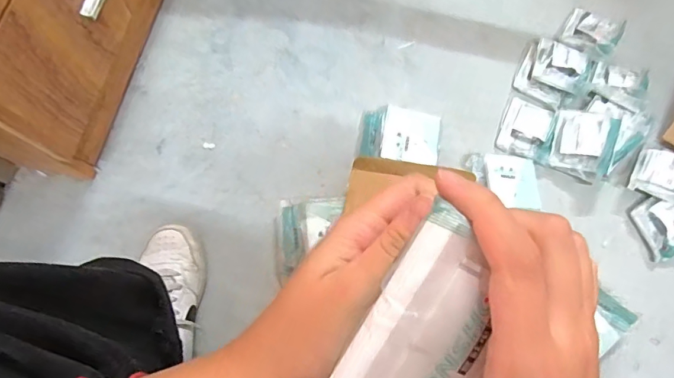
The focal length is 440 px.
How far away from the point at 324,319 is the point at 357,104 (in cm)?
58.1

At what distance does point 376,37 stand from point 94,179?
483 mm

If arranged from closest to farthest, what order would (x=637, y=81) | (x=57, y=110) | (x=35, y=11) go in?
(x=35, y=11) < (x=57, y=110) < (x=637, y=81)

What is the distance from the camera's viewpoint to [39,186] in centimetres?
68.8

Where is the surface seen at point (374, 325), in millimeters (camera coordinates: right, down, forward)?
(12, 43, 137)

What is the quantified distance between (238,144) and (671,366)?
2.360 ft

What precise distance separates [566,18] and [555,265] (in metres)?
0.74

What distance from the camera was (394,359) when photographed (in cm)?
14.1

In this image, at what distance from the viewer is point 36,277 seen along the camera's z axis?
0.34m

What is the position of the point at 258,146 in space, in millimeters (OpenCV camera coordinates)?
(-115, -64, 689)

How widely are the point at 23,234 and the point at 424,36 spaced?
0.65 metres

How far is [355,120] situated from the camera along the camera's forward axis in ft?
2.31

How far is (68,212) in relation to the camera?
66.2 centimetres

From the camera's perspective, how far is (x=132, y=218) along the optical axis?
65.6cm

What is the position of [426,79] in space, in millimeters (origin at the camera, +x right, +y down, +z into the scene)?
(148, -177, 706)

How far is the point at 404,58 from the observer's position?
2.359 ft

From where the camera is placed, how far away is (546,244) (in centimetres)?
13.8

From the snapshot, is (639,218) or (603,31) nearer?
(639,218)

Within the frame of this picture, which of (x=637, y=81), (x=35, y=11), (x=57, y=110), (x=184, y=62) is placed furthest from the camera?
(x=184, y=62)

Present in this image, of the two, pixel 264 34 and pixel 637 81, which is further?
pixel 264 34

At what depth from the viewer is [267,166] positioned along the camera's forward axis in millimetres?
682

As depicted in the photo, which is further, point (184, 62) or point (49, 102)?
point (184, 62)

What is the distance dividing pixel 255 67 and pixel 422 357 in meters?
0.65
